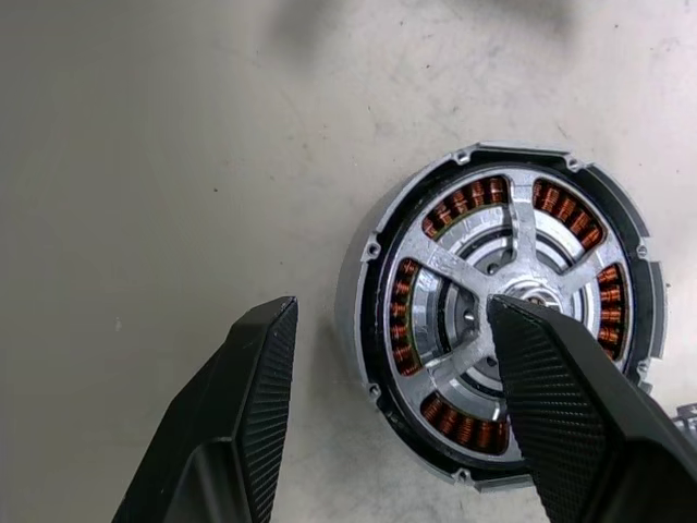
the motor housing near x=471, y=286 to the surface at x=513, y=315 dist: 0.9 in
the surface at x=415, y=125 to the surface at x=158, y=130 dist: 3.0 in
the surface at x=378, y=388 to the surface at x=676, y=96 dist: 6.3 in
the surface at x=504, y=25 to the surface at x=554, y=85 dist: 1.1 in
the surface at x=415, y=125/the surface at x=378, y=388 farther from lens: the surface at x=415, y=125
depth at the motor housing near x=471, y=286: 4.4 in
